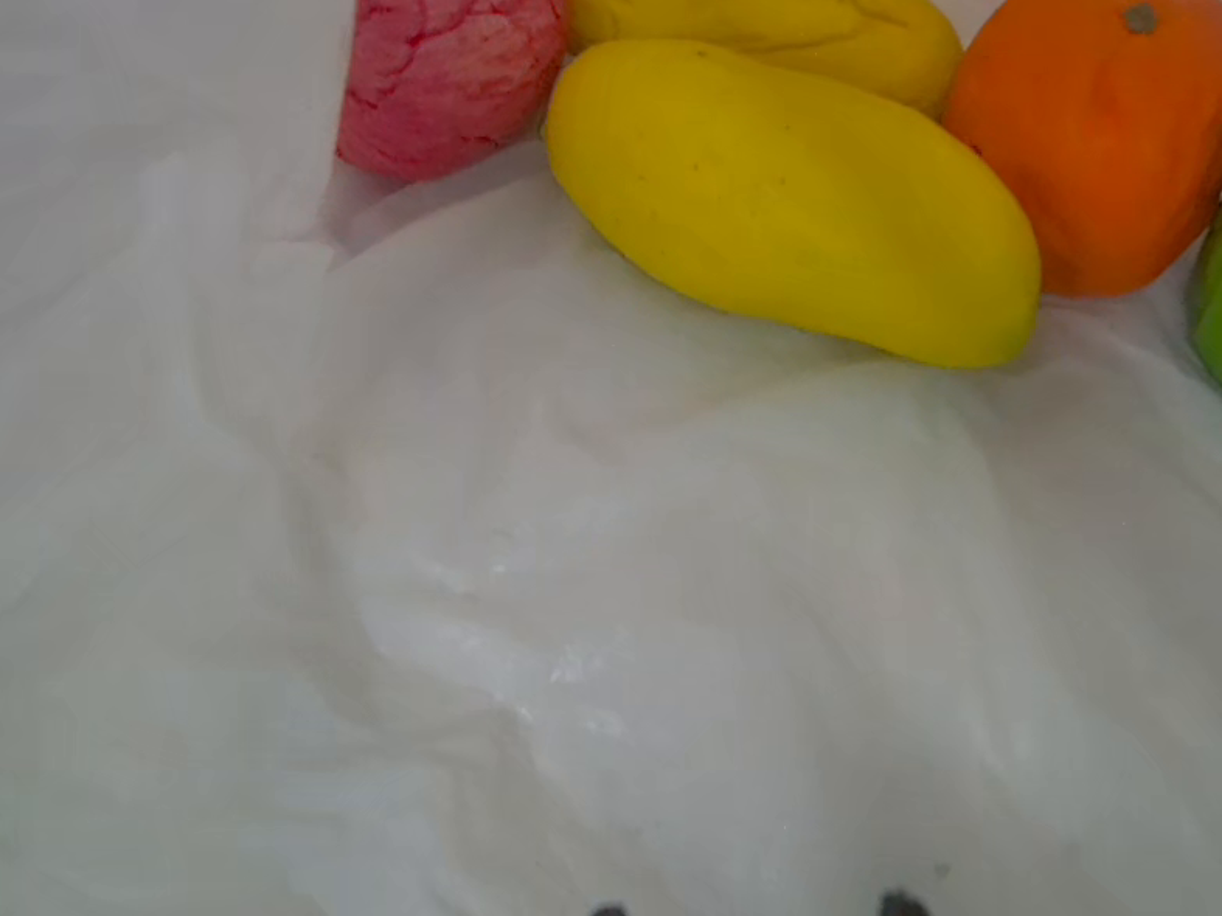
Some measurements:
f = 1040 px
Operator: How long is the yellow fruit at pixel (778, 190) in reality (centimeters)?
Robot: Roughly 12.2 centimeters.
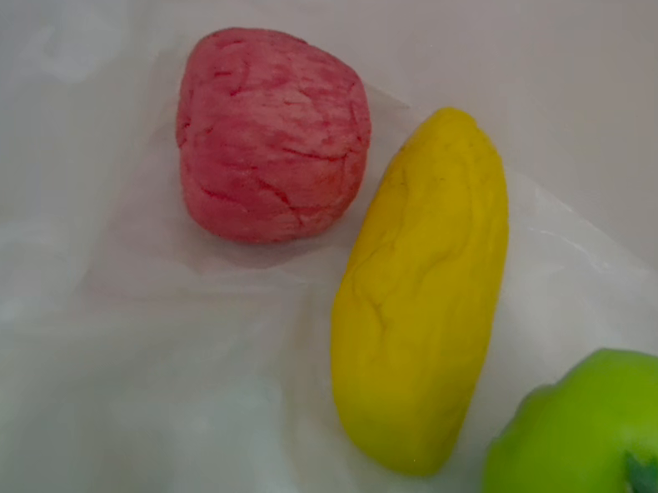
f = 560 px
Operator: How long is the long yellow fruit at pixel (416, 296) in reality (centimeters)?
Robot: Roughly 11.4 centimeters.
